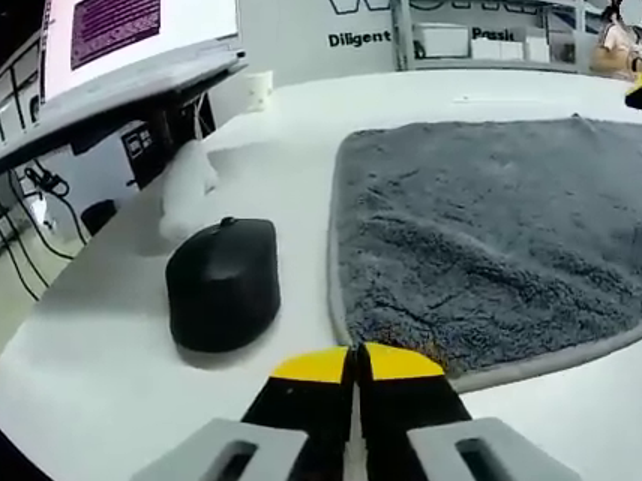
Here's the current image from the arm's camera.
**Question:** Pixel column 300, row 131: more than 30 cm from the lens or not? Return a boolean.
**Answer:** true

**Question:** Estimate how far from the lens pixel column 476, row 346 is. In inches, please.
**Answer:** 4.5

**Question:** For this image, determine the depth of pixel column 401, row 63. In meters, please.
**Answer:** 2.284

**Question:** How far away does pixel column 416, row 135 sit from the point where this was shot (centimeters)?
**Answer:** 32.9

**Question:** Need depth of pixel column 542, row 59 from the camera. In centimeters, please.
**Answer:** 186.7

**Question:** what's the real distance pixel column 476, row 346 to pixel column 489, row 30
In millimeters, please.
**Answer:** 3101

